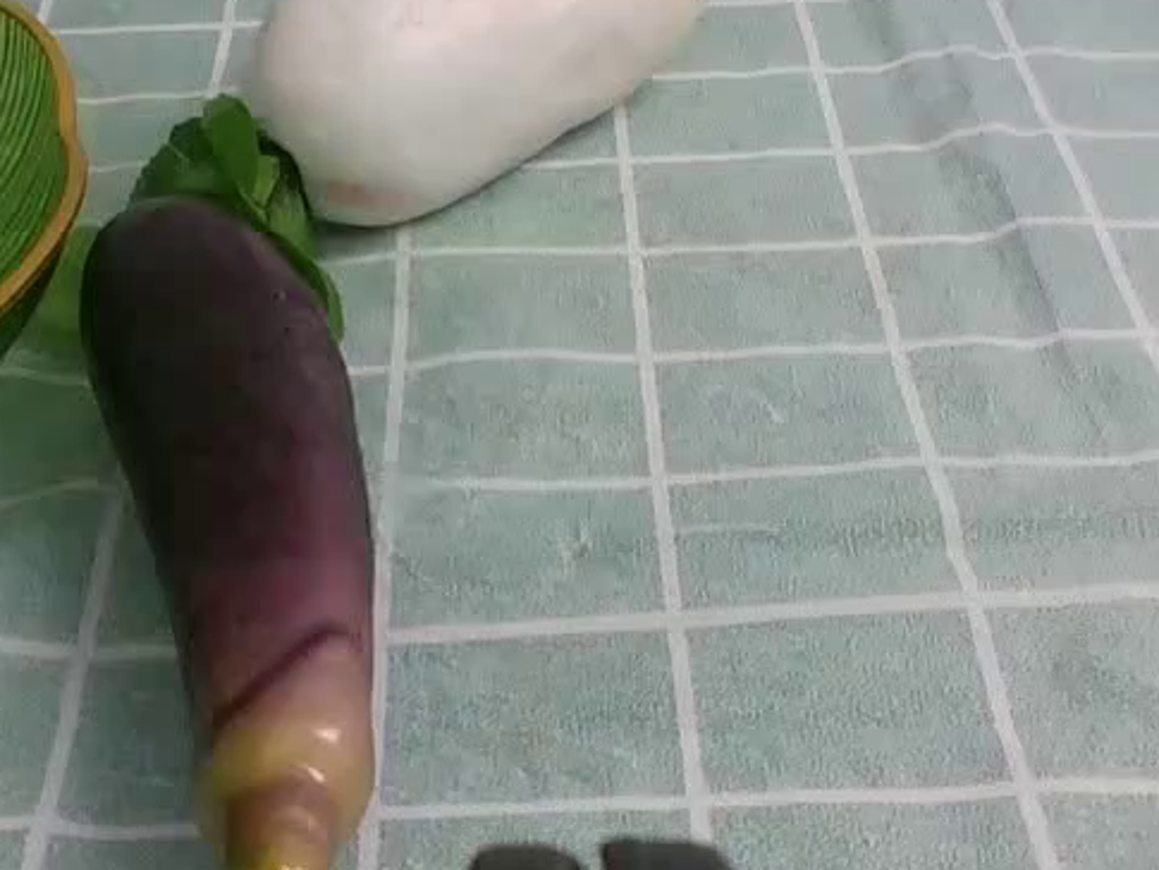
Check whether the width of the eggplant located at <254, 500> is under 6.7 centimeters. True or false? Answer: true
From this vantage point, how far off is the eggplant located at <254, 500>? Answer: ~32.7 centimeters
